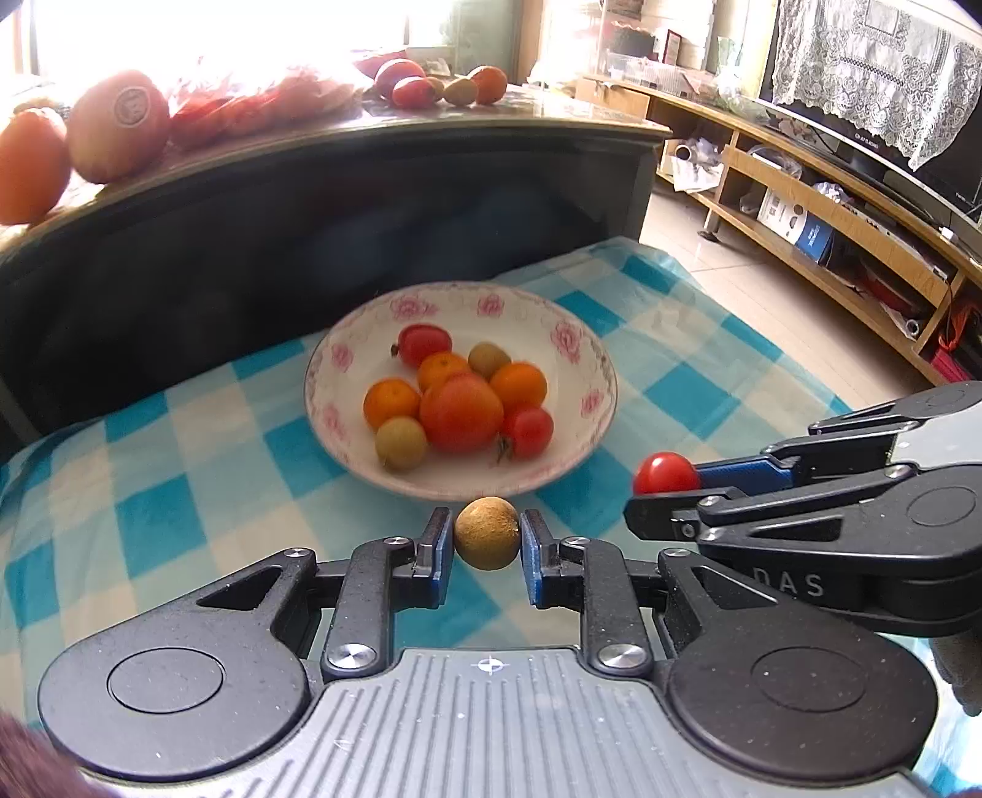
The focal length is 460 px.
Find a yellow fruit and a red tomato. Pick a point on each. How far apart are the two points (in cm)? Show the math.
Yellow fruit: at (485, 530), depth: about 14.1 cm
Red tomato: at (666, 472), depth: about 17.2 cm
Offset in the image plane: about 7.3 cm
Depth offset = 17.2 - 14.1 = 3.1 cm
Straight-line distance = sqrt(offset in the image plane^2 + depth offset^2) = sqrt(7.3^2 + 3.1^2) = 7.9 cm
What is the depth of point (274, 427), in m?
0.27
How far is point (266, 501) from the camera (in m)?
0.23
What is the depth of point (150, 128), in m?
0.19
